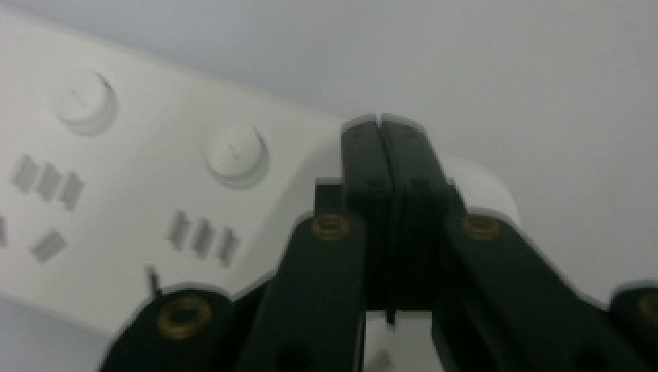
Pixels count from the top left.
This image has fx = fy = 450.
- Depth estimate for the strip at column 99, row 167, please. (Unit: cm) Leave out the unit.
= 11
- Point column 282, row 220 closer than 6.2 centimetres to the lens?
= no
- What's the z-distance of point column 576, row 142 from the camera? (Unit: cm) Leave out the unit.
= 14
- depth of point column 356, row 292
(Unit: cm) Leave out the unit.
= 6
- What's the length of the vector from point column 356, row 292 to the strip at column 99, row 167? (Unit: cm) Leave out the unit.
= 8
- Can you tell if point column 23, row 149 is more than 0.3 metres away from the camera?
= no
